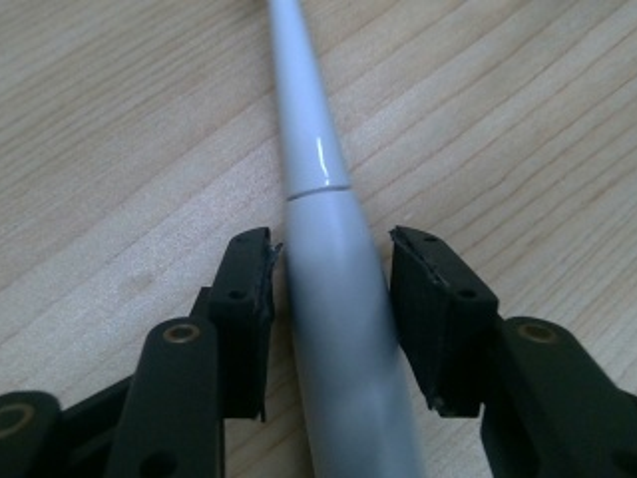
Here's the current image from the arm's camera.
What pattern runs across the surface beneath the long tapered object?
Diagonal wood grain lines
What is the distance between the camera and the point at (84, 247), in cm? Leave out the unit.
10.7
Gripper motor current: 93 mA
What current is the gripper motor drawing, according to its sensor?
93 mA
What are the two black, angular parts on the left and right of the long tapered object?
They are the fingers of a gripper.
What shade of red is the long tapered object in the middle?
It isn't red; it's whitish grey.
